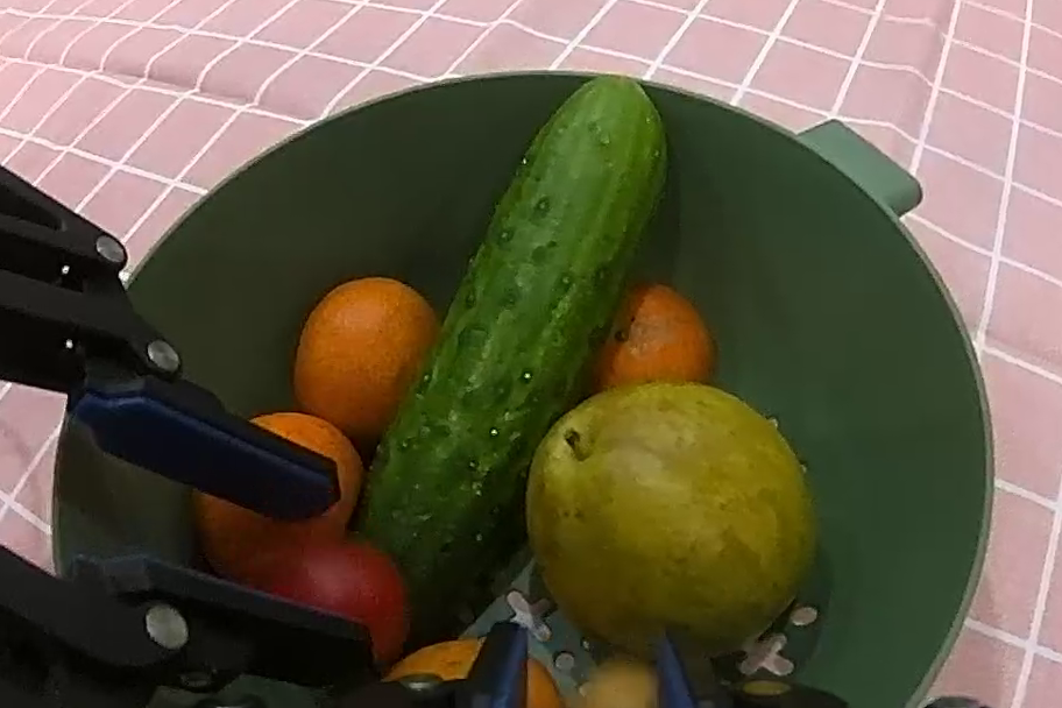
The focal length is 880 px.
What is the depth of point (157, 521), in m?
0.19
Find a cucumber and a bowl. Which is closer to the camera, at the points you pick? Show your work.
Cucumber: pixel (546, 276), depth ≈ 19.9 cm
Bowl: pixel (779, 234), depth ≈ 22.0 cm
Comparison: 19.9 < 22.0
Closer to the camera: cucumber
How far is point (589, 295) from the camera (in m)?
0.20
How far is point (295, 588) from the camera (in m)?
0.18
